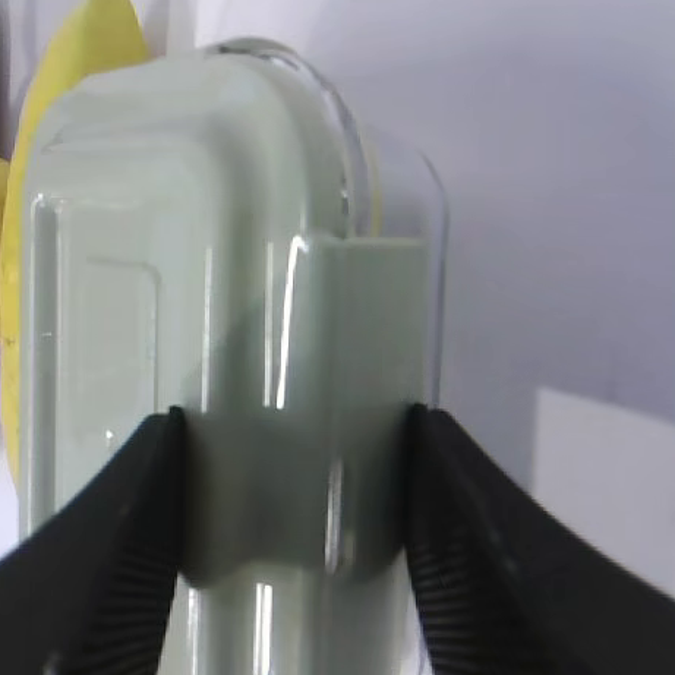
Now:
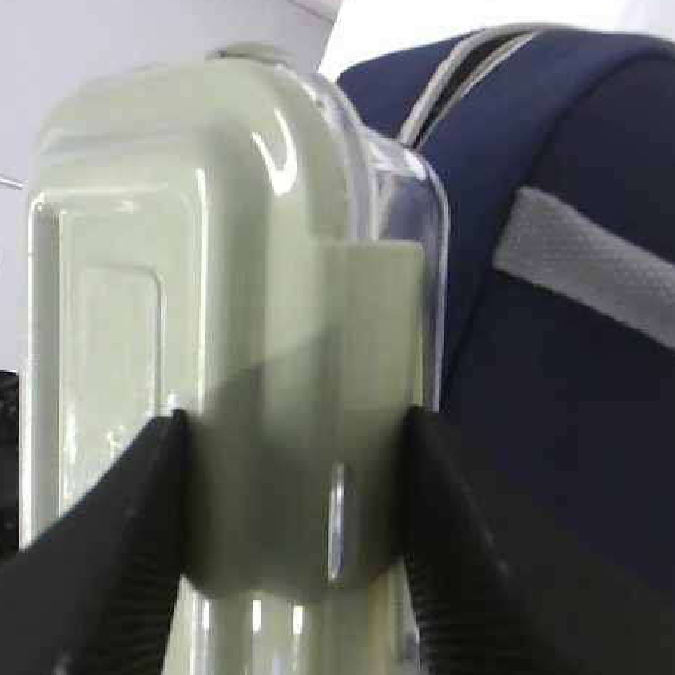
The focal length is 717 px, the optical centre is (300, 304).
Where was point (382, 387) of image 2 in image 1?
moved
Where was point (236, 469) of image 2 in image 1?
moved
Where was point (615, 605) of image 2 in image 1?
on the gripper
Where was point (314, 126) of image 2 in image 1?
moved
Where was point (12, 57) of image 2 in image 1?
out of view
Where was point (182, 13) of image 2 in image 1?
out of view
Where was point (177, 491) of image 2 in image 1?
on the gripper
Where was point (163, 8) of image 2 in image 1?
out of view
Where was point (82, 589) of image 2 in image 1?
on the gripper
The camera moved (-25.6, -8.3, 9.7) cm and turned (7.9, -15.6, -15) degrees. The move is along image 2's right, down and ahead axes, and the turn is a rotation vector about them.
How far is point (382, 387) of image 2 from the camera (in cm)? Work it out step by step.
Same point in image 1: it moved, so can't triangulate
Estimated depth ≈ 10.2 cm
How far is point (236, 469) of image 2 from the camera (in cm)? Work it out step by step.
Same point in image 1: it moved, so can't triangulate
Estimated depth ≈ 10.4 cm
